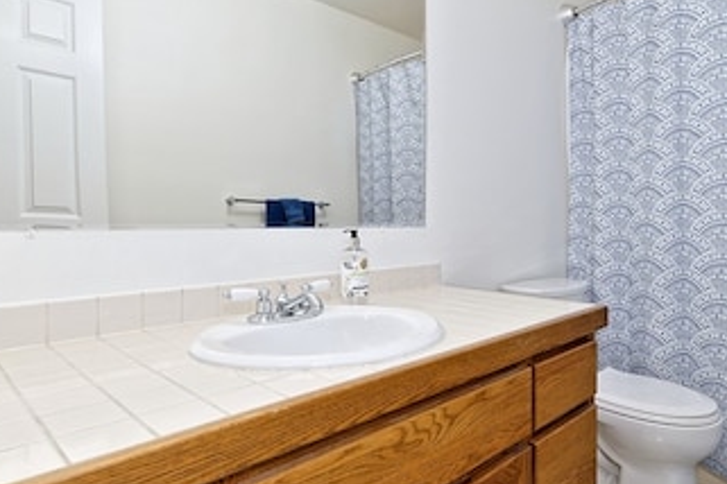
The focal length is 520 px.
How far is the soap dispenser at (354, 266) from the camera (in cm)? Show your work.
Edge pixels: (354, 229), (354, 303)
Real size ≈ 18.2 cm
Size in pixels = 303 - 229 = 74 px
Depth = focal length * real size / size in pixels = 520 * 18.2 / 74 = 127.9 cm
